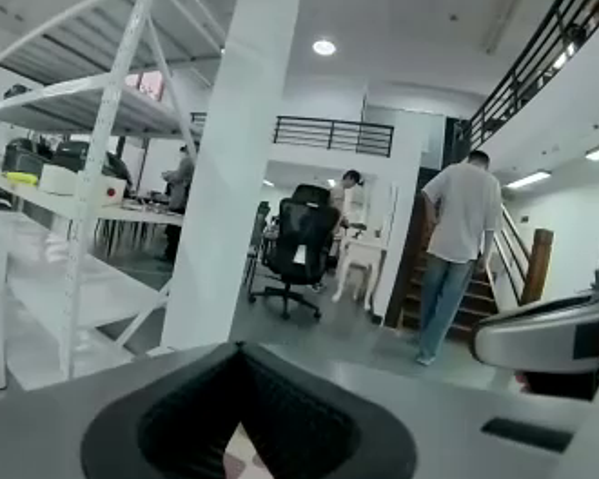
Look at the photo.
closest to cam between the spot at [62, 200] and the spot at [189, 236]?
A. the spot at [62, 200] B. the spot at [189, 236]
A.

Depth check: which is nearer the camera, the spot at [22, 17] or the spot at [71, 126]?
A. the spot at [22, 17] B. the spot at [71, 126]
B.

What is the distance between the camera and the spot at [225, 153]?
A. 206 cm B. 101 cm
B.

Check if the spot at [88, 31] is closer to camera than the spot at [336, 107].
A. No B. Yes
B.

